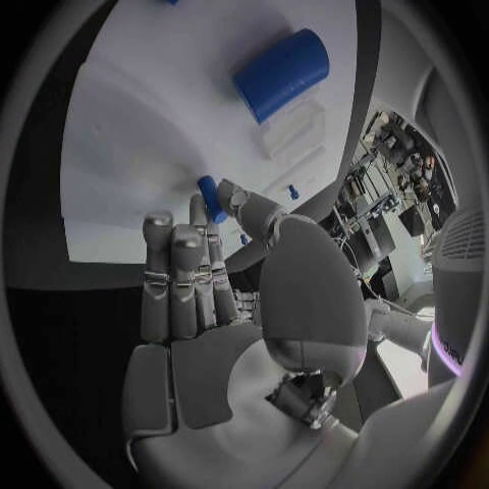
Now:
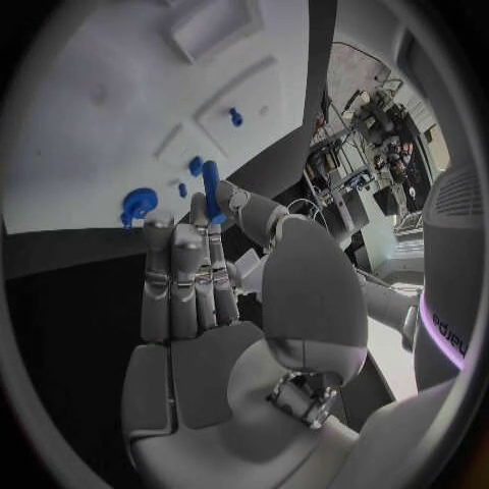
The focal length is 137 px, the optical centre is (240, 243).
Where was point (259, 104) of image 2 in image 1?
[308, 178]
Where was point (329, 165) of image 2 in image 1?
[354, 192]
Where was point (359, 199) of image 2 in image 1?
[384, 223]
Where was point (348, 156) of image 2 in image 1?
[374, 181]
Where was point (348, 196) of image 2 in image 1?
[375, 222]
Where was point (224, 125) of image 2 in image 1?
[281, 195]
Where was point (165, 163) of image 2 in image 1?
[234, 221]
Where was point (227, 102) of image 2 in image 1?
[288, 181]
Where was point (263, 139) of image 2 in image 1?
[305, 196]
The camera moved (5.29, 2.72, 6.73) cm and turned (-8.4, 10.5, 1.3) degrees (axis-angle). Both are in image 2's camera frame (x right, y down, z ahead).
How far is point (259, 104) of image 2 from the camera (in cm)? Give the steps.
Same point in image 1: (308, 178)
Lens distortion: too large to triangulate
Estimated depth ≈ 15.4 cm
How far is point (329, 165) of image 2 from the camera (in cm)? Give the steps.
Same point in image 1: (354, 192)
Lens distortion: too large to triangulate
Estimated depth ≈ 114.3 cm
